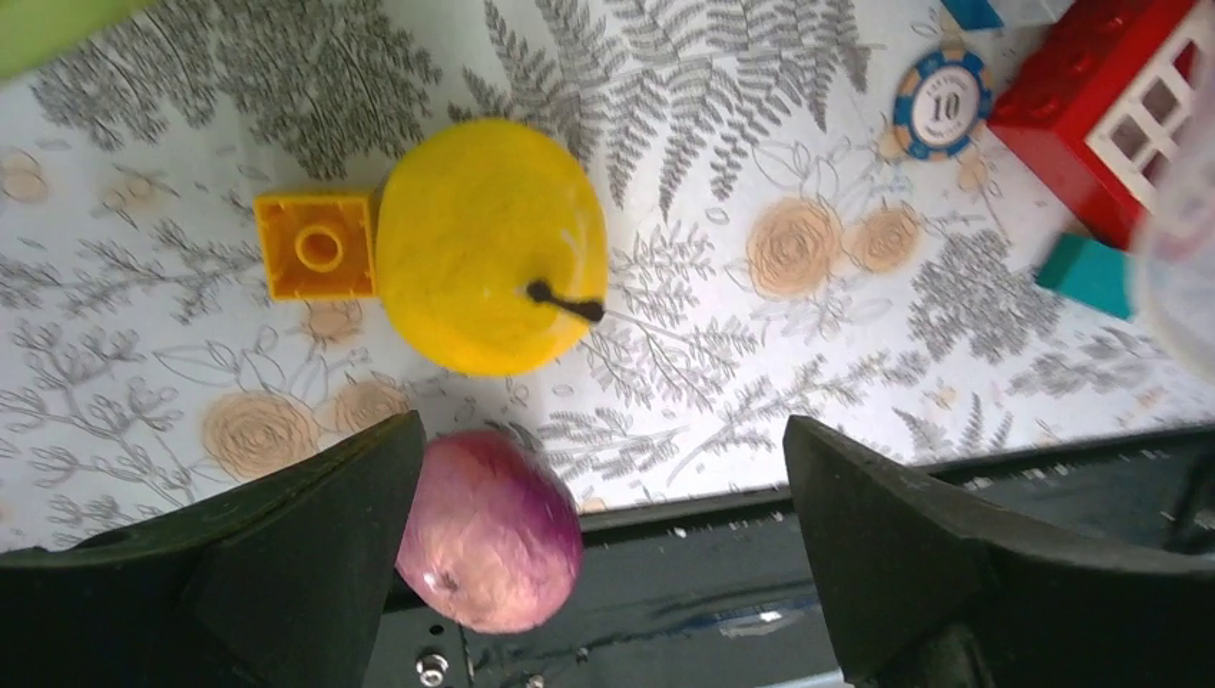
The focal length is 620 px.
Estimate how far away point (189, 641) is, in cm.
6.7
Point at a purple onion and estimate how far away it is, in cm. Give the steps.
Position in the image: (487, 531)
Endpoints: (472, 628), (520, 444)
Apparent size = √((520 − 472)² + (628 − 444)²) = 190 px
True size ≈ 6.4 cm
Distance from the camera = focal length × true size / apparent size = 620 × 6.4 / 190 = 20.9 cm
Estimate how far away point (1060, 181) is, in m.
0.243
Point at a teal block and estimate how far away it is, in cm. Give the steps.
Position in the image: (1096, 273)
Endpoints: (1051, 254), (1126, 289)
Apparent size = √((1126 − 1051)² + (289 − 254)²) = 83 px
True size ≈ 3.7 cm
Distance from the camera = focal length × true size / apparent size = 620 × 3.7 / 83 = 27.6 cm
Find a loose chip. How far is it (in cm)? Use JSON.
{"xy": [943, 103], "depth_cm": 22.8}
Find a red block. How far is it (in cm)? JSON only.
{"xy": [1103, 115], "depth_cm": 21.0}
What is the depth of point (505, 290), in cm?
16.6
